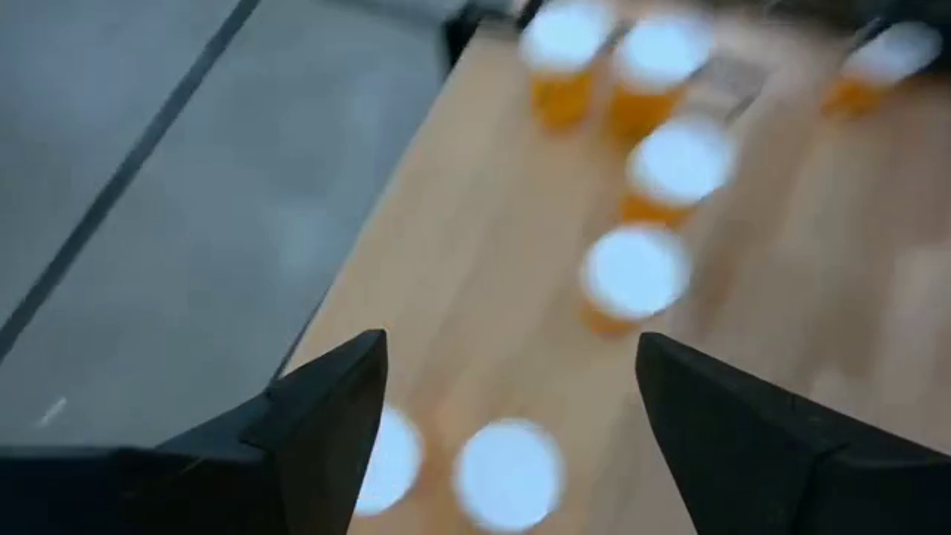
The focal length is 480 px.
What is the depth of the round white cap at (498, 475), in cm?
21.5
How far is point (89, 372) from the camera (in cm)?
105.6
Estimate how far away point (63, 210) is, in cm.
119.6
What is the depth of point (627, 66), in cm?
25.0
